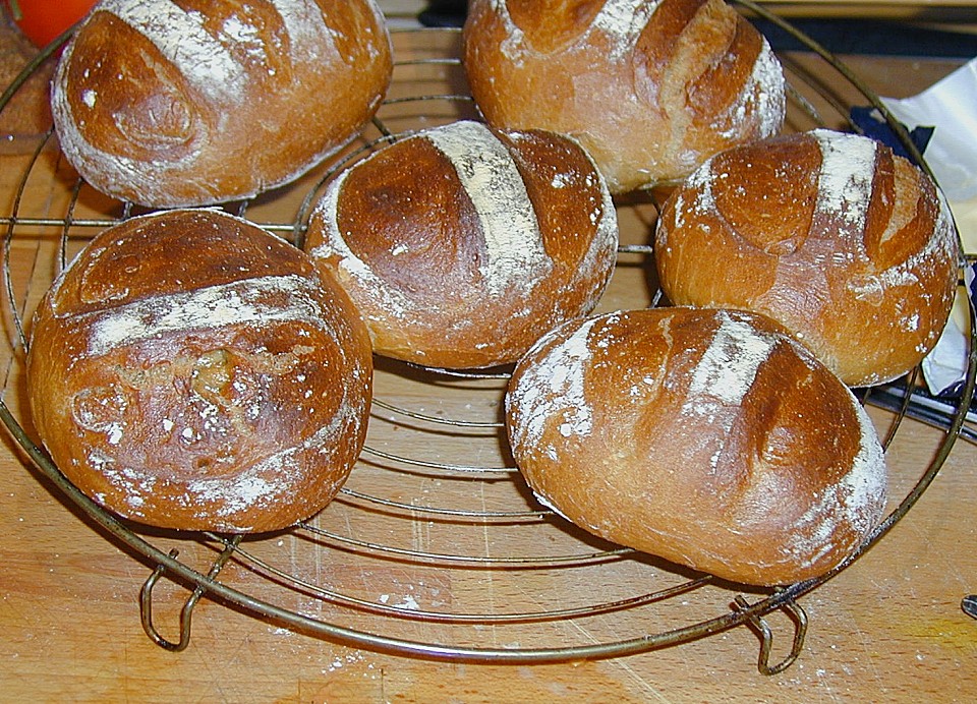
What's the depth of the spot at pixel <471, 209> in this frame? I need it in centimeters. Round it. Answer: 48
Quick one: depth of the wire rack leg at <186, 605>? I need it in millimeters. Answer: 430
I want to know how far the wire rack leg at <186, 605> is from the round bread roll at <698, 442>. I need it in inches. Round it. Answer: 6
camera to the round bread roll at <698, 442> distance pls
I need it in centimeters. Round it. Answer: 43
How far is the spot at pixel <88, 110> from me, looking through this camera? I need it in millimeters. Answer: 502
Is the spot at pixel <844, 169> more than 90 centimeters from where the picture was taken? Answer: No.
